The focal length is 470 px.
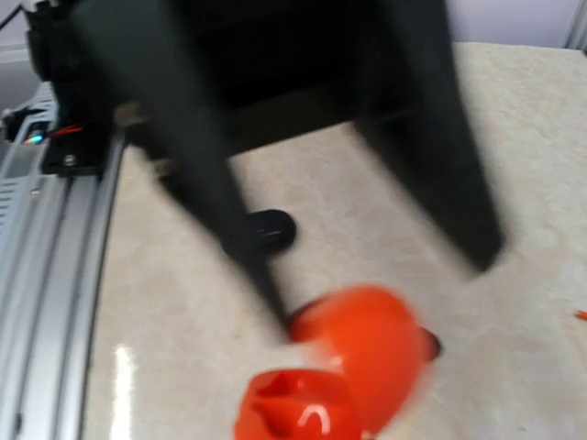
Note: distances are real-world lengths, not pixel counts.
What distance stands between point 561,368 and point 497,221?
31.1 centimetres

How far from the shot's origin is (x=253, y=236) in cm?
7.9

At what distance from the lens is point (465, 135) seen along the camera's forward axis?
88 mm

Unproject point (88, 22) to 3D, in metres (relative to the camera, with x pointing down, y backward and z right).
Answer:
(-0.039, -0.084, -0.040)

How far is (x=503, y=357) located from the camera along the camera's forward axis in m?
0.327

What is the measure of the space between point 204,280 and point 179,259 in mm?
30

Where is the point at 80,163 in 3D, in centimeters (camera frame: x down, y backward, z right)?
(-5.6, -44.0, -20.7)

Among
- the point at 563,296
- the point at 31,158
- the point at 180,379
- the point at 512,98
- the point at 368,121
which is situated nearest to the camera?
the point at 368,121

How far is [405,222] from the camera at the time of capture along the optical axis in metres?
0.417

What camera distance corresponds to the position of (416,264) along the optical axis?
384mm

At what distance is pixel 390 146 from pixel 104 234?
333 mm

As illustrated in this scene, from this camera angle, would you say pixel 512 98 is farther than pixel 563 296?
Yes

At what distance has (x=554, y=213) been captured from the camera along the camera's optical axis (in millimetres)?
432

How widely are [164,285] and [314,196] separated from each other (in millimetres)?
160

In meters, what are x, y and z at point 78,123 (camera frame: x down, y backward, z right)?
(-0.105, -0.476, -0.228)

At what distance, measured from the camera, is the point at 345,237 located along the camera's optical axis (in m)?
0.402

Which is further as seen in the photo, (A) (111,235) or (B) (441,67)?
(A) (111,235)

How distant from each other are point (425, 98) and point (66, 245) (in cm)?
36.9

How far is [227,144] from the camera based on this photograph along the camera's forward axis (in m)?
0.082

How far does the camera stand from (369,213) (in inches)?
16.64

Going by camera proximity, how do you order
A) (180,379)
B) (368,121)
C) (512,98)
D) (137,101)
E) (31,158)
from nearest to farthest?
(137,101) → (368,121) → (180,379) → (31,158) → (512,98)

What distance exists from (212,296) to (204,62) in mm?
258

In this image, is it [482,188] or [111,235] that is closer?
[482,188]
